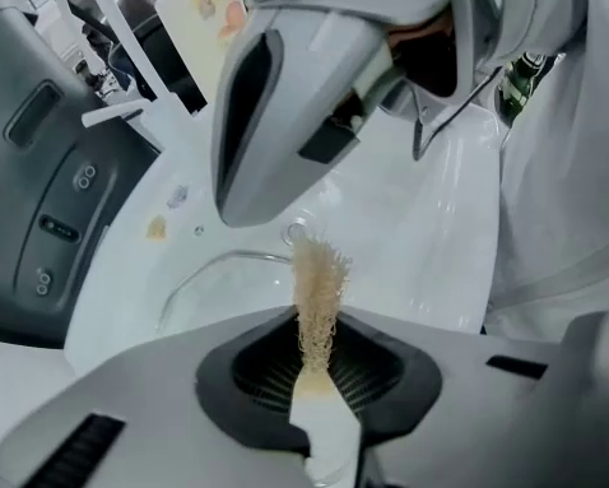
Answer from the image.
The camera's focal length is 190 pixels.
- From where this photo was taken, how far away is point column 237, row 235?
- 351 mm
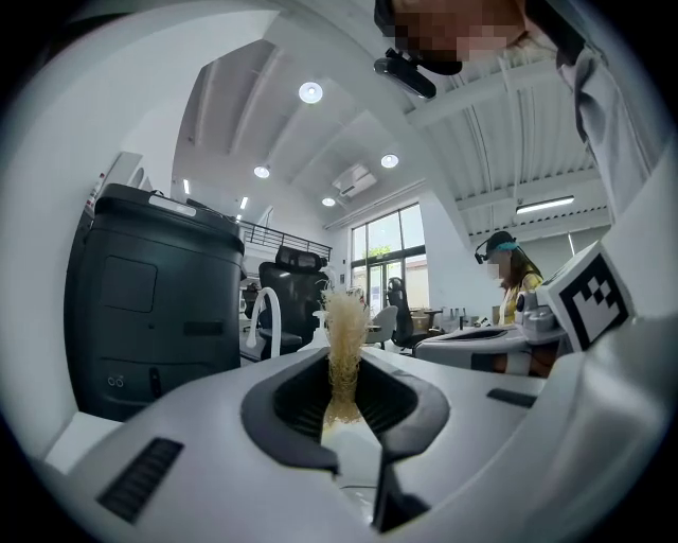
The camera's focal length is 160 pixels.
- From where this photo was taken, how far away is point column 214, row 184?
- 4000 mm
